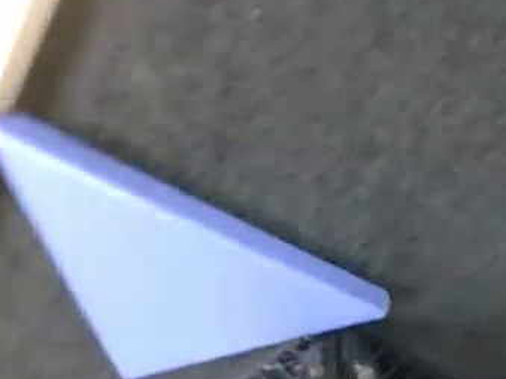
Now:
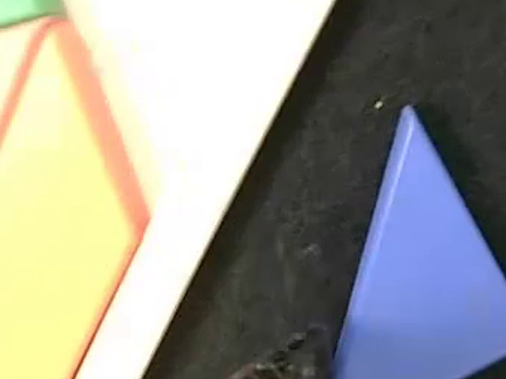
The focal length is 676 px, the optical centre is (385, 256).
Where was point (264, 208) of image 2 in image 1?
out of view
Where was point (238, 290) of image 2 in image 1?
[83, 79]
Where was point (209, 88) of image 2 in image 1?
out of view
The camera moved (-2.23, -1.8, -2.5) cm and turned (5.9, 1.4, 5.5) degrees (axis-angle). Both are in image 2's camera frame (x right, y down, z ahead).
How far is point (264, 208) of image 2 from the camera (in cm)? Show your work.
Match in image 1: out of view, so can't triangulate
Estimated depth ≈ 12.4 cm
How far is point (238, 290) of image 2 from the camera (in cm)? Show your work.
Match in image 1: (83, 79)
Lens distortion: small
Without the rotation = (83, 79) rotated by (-5.9, -1.4, -5.5) degrees = (57, 180)
Parallax in x = 57 - 238 = -181 px
Pixels from centre = 57 - 385 = -328 px
Depth = (focal length · move right - pixels from centre · move ahead) / parallax = (676 · (-2.23) - (-328) · (-2.5)) / (-181) = (-1507.48 - 820) / (-181) = -2327.48 / (-181) = 12.9 cm
